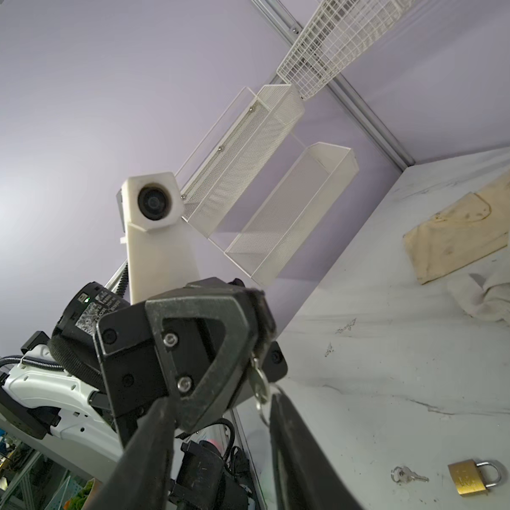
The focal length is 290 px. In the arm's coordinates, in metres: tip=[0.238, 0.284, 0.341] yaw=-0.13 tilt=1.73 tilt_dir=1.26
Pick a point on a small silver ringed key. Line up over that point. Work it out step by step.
Small silver ringed key: pixel (259, 379)
Going straight down, the gripper lands: below the image
Gap right in the image ≈ 0.012 m
Gap up in the image ≈ 0.013 m
Image right, in the arm's axes = (cos(yaw), sin(yaw)) = (cos(-0.13), sin(-0.13)) = (0.992, -0.130)
Image up, in the arm's axes = (-sin(yaw), cos(yaw)) = (0.130, 0.992)
Move = gap right × image right + gap up × image up = 0.012 × (0.992, -0.130) + 0.013 × (0.130, 0.992) = (0.014, 0.011) m
New position = tip + move = (0.238, 0.284) + (0.014, 0.011) = (0.252, 0.295) m
Length of the move = √(0.014² + 0.011²) = 0.018 m
Lined up already (within 0.02 m)? 0.018 < 0.02, so yes
